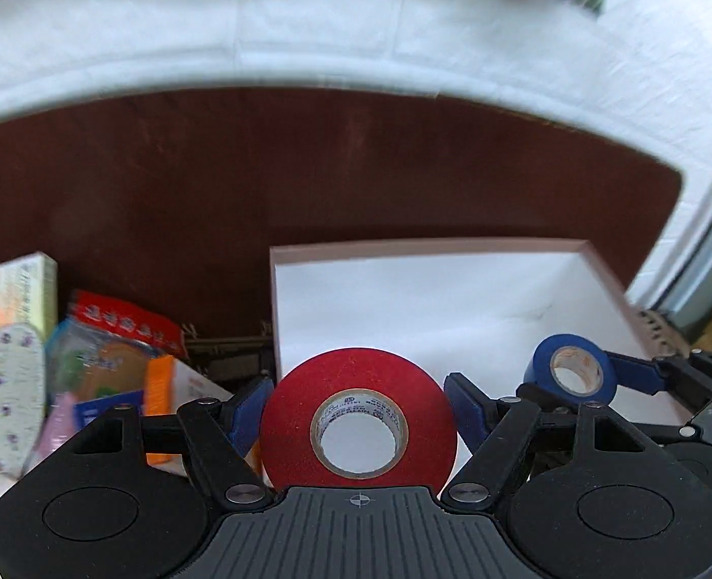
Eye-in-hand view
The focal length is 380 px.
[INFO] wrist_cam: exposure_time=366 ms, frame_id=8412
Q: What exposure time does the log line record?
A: The log line records an exposure time of 366 ms.
Q: Please tell me whether pixel x=534, y=244 or the blue roll located at x=543, y=364 is farther from the camera.
A: Pixel x=534, y=244
Q: What depth would a depth sensor at the camera report for the red tape roll located at x=291, y=435?
A: 12.2 cm
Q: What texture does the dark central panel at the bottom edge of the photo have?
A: Raised parallel ridges
Q: Does the open cardboard box located at x=601, y=272 appear closer to the camera than pixel x=263, y=182 in this picture? Answer yes or no.
A: No
Q: Estimate the true distance between pixel x=352, y=372 and the blue roll located at x=543, y=364.
A: 12.7 cm
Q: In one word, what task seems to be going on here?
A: Packing
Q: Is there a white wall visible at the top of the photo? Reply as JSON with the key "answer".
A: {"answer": "yes"}
